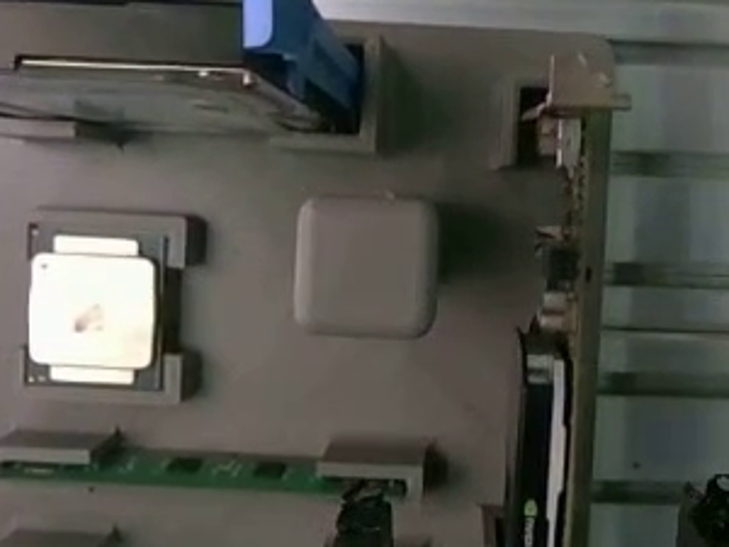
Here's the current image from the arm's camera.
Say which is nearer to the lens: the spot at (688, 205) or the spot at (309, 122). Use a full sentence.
Of the two, the spot at (688, 205) and the spot at (309, 122), the one nearest the camera is the spot at (309, 122).
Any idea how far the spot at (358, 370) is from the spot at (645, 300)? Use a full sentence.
As the crow flies, the spot at (358, 370) to the spot at (645, 300) is 10.5 cm.
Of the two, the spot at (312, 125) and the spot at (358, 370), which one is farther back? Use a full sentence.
Of the pair the spot at (312, 125) and the spot at (358, 370), the one farther out is the spot at (358, 370).
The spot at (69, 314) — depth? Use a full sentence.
The distance from the camera to the spot at (69, 314) is 33.6 cm.
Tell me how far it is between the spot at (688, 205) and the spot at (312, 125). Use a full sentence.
As the crow flies, the spot at (688, 205) to the spot at (312, 125) is 13.9 cm.
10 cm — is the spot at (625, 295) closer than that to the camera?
No
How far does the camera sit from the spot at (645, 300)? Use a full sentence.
The image puts the spot at (645, 300) at a depth of 33.6 cm.
